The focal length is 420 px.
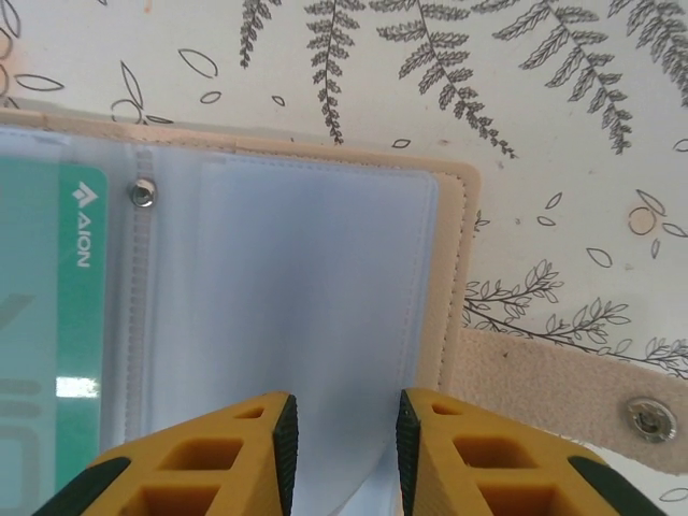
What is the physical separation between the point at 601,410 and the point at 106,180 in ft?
0.44

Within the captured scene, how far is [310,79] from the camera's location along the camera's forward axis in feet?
0.33

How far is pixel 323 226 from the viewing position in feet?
0.32

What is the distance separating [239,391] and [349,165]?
62mm

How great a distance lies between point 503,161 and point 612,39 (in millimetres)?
39

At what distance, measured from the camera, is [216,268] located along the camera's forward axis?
9.9 centimetres

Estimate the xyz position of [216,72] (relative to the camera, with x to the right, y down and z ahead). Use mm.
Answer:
(-30, -44, 99)

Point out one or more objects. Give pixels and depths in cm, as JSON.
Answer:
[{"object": "card holder", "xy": [312, 289], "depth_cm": 9.9}, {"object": "tan strap", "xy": [559, 393], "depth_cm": 10.8}, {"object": "green card", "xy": [80, 289], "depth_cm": 9.8}]

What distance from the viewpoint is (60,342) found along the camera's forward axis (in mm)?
101

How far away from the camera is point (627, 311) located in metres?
0.11

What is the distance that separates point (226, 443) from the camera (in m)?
0.07

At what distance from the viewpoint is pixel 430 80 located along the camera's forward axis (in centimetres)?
10.2

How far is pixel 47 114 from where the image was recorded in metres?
0.10

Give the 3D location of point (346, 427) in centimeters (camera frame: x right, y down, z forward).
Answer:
(0.0, 4.2, 10.5)

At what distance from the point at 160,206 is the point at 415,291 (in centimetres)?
6.3
